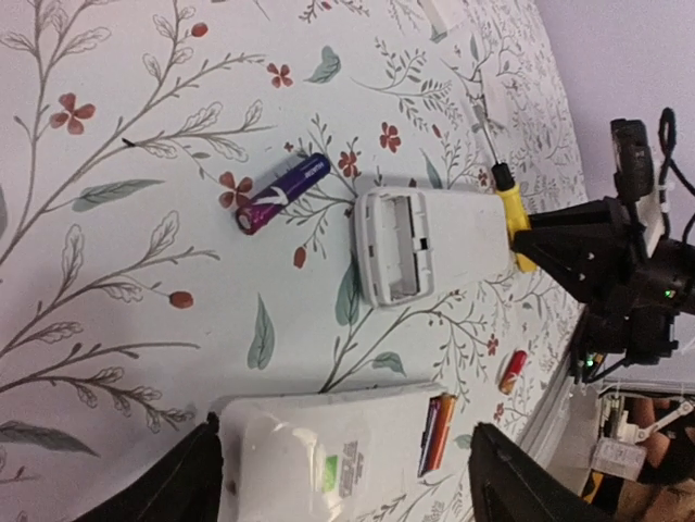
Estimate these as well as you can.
So, is the white remote within 0.04 metres of the straight line the gripper's pointing along? Format: JSON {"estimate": true}
Is the dark purple battery at pixel <283, 195> down or up from the white remote as it appears in the image? Format: JSON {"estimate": "up"}
Which side of the image would the white remote move toward on its way to the red-orange battery at pixel <513, 371>, the left or the right? Format: JSON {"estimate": "right"}
Say left or right: where is the dark purple battery at pixel <283, 195> relative to the gripper in the picture? Format: JSON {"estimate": "left"}
Is the red-orange battery at pixel <513, 371> located up or down from the dark purple battery at pixel <283, 195>, as seen in the picture? Format: JSON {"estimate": "down"}
